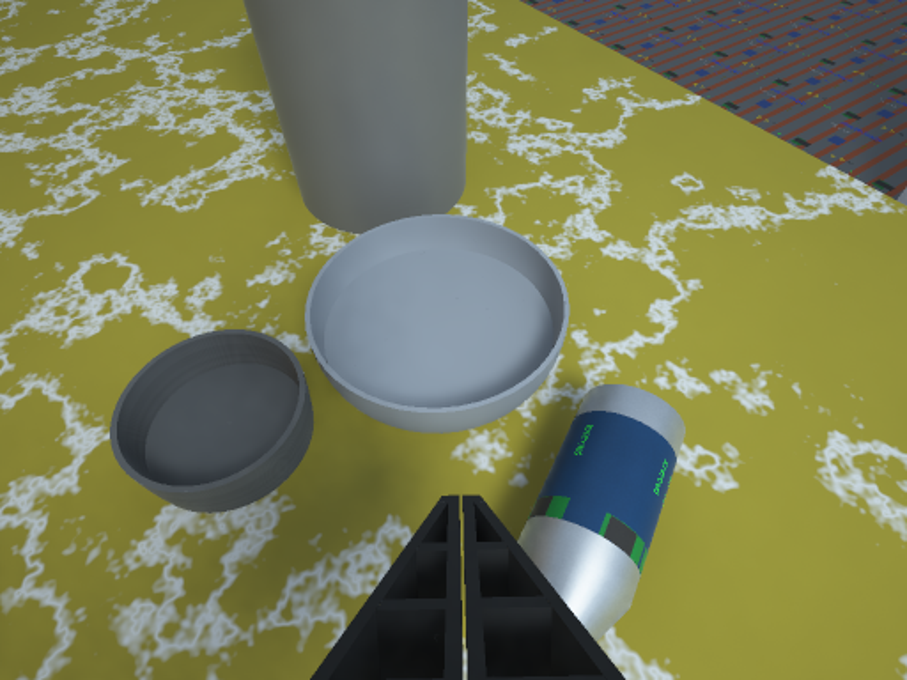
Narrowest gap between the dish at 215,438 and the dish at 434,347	0.8 cm
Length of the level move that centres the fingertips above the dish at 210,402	13.8 cm
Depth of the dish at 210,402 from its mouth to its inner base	2.3 cm
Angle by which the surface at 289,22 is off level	90°
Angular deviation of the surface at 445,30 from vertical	1°
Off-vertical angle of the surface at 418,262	90°
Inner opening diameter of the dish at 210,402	7.9 cm
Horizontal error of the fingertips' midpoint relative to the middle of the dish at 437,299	14.0 cm
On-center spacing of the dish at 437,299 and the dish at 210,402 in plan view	11.7 cm
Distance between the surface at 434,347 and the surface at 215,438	11.5 cm
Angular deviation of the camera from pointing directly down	38°
